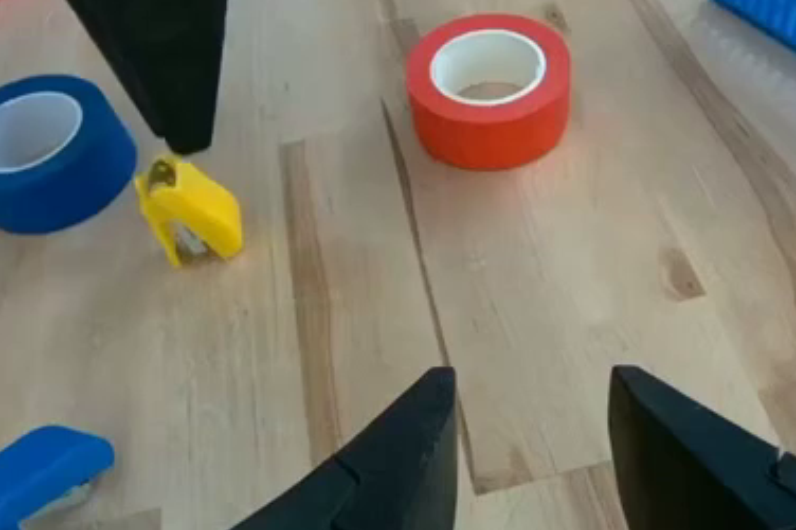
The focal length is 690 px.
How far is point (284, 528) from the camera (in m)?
0.06
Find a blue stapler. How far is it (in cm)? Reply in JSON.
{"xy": [32, 480], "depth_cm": 17.2}
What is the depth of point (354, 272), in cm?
23.6
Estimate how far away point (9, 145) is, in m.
0.25
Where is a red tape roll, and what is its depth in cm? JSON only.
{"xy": [498, 132], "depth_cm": 24.1}
